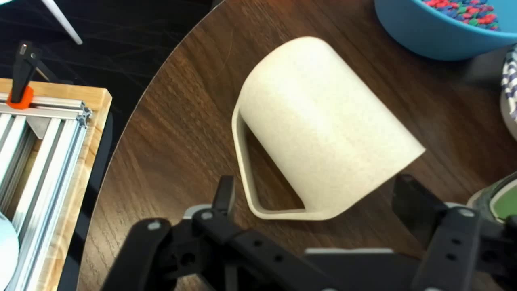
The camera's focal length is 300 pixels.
I'd like to know the width of the large cream-beige mug cup. Tell me briefly. -> From the image, the width of the large cream-beige mug cup is estimated at 10.6cm.
